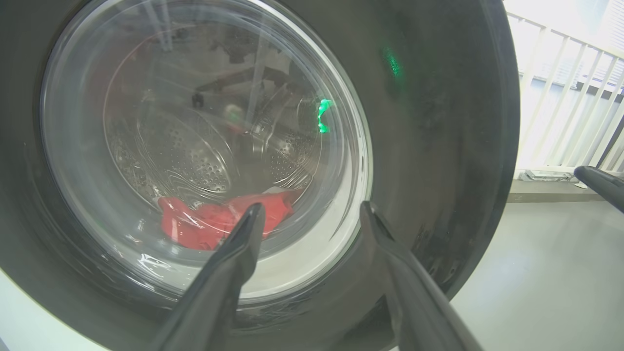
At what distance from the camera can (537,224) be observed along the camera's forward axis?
4.128ft

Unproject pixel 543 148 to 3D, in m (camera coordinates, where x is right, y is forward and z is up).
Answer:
(1.543, 1.517, 0.255)

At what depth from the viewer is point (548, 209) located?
1.46m

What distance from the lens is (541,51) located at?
4.041 ft

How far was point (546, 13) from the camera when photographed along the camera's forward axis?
3.740 feet

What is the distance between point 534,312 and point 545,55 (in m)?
1.39

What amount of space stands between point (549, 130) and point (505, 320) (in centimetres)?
146.1

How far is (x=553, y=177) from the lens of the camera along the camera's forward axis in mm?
1628

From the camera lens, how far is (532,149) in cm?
150.4

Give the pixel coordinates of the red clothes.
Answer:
(204, 224)

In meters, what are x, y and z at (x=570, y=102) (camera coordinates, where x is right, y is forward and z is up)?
(1.643, 1.412, 0.535)

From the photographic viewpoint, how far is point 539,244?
1082mm

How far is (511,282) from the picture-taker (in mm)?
846
